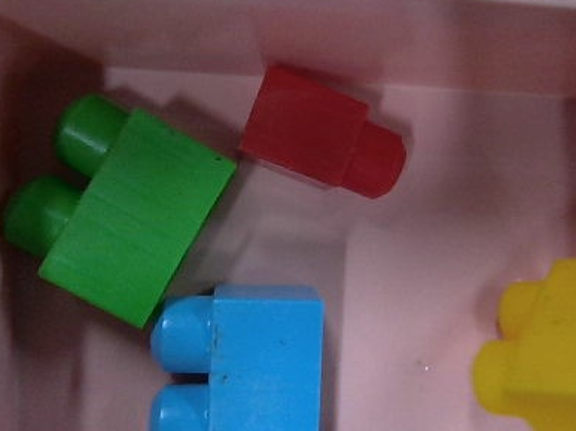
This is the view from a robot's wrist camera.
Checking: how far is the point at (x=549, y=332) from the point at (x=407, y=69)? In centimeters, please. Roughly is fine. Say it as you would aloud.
Eleven centimetres.
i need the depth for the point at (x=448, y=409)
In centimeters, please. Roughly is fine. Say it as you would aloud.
Twenty-eight centimetres.
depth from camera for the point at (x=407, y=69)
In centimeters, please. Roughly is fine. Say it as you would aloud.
Twenty-five centimetres.
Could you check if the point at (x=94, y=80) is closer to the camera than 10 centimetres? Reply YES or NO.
NO.
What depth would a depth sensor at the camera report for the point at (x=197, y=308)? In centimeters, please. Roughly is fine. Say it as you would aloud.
Twenty-four centimetres.
